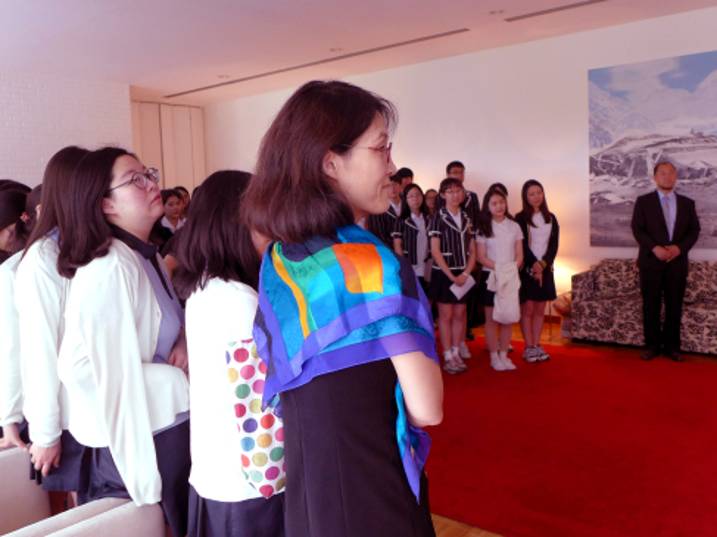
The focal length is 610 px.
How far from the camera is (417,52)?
7681 mm

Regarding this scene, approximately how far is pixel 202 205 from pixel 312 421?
0.78 meters

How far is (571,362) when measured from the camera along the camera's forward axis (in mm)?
5491

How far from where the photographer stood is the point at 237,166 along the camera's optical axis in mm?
10995

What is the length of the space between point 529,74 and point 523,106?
1.26 feet

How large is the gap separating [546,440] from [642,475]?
2.05 feet

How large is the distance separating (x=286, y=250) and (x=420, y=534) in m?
0.56

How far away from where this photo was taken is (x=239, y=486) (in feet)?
4.81

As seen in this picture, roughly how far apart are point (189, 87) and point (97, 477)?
8.72 m

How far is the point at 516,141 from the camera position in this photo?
752cm

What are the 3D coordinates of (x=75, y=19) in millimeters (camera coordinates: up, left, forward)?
(2455, 2786, 6081)

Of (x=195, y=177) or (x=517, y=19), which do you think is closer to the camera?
(x=517, y=19)

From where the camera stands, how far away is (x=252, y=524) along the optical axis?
4.86ft

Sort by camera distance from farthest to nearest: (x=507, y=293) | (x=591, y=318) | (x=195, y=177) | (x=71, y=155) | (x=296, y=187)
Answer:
(x=195, y=177) → (x=591, y=318) → (x=507, y=293) → (x=71, y=155) → (x=296, y=187)

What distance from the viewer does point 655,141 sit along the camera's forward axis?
6498 mm

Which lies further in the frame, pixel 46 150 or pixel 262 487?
pixel 46 150

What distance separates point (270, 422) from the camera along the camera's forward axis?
146 cm

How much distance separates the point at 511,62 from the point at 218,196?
6705 mm

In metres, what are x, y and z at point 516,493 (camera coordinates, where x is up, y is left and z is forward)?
(-1.14, -0.80, 3.06)

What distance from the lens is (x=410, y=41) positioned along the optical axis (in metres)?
7.15

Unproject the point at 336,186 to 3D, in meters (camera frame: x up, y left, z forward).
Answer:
(0.15, 0.04, 1.07)

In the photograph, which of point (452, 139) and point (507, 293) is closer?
point (507, 293)

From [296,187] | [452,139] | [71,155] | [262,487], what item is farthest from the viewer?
[452,139]
